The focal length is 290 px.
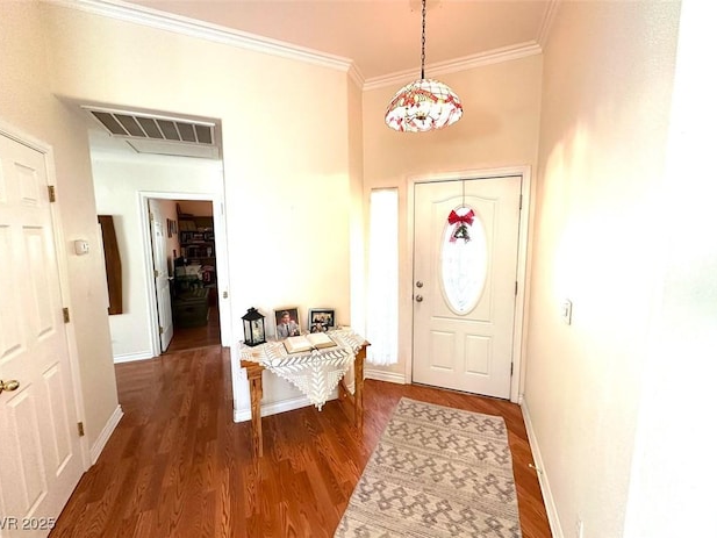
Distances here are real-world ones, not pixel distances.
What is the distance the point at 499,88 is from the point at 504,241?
4.22 ft

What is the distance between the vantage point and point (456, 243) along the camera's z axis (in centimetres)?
277

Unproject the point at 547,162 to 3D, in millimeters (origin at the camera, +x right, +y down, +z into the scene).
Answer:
(1362, -770, 2128)

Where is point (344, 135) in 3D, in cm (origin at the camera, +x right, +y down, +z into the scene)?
(-12, -119, 261)

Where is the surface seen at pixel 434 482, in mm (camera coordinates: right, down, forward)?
(473, 1338, 1846)

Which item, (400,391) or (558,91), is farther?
(400,391)

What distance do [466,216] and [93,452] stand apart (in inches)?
133

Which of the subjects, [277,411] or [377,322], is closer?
[277,411]

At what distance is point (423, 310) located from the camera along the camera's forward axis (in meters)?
2.95

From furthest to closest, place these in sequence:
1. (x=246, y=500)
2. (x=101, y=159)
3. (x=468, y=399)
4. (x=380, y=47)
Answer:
(x=101, y=159)
(x=468, y=399)
(x=380, y=47)
(x=246, y=500)

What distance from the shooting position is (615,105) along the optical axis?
1106mm

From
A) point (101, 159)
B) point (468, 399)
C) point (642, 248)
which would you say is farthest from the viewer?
point (101, 159)

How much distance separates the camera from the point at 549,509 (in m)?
1.63

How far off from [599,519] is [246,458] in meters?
1.97

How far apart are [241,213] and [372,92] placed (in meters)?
1.77

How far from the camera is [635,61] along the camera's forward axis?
96 centimetres

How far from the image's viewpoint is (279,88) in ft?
7.78

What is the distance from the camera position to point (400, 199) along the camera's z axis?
2.90 m

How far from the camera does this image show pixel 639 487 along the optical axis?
2.75 ft

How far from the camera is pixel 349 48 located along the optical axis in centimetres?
234

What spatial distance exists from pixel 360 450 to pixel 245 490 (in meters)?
0.79

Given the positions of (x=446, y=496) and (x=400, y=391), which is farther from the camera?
(x=400, y=391)

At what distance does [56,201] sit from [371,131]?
8.13 feet
